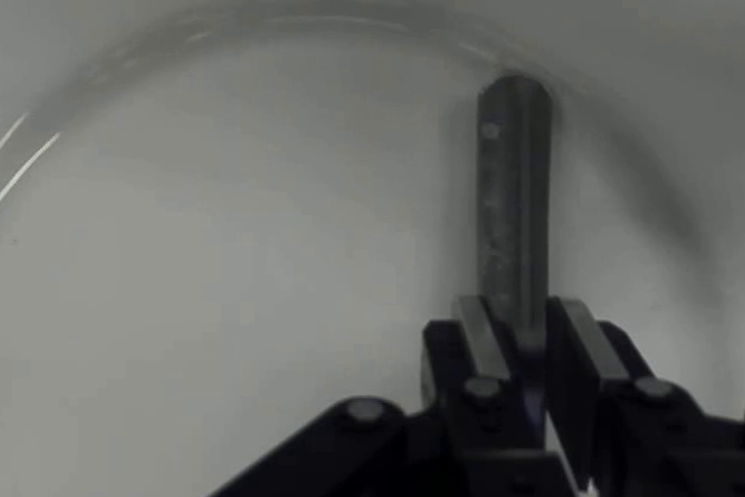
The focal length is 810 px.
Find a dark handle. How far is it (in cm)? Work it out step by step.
Position in the image: (514, 196)
Opposite edges: (476, 211), (548, 211)
Apparent span = 548 - 476 = 72 px
Real span ≈ 1.5 cm
Depth = focal length * real span / apparent span = 810 * 1.5 / 72 = 16.9 cm
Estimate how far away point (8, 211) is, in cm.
18.3
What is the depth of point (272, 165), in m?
0.181
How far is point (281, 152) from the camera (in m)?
0.181
